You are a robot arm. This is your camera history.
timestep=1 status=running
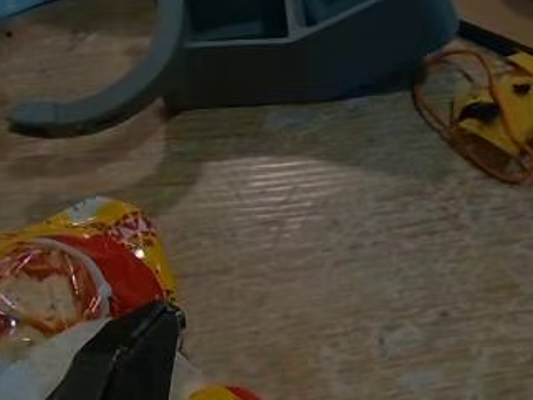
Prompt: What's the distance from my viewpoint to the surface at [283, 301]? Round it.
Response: 17cm

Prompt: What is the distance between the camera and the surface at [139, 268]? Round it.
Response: 16cm

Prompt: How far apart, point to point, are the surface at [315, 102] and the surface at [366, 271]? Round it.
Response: 7cm

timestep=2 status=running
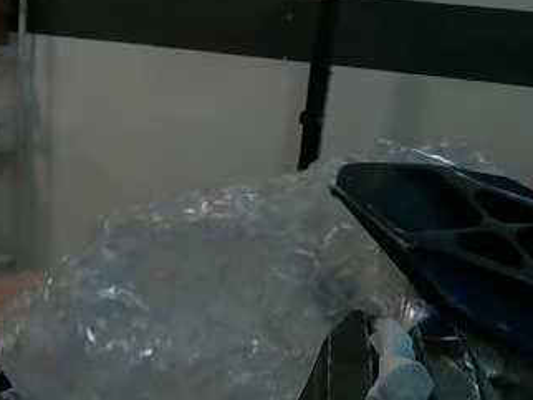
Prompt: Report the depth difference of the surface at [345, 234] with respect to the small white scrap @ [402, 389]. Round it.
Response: 4cm

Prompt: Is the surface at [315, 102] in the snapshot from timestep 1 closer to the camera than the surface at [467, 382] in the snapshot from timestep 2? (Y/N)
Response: N

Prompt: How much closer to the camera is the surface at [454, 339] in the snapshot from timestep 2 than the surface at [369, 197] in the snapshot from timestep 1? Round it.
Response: 10cm

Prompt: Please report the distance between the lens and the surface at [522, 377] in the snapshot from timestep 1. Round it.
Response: 15cm

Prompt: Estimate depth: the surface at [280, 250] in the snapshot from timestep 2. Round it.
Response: 13cm

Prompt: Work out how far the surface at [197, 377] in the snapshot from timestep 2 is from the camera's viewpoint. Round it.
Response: 13cm

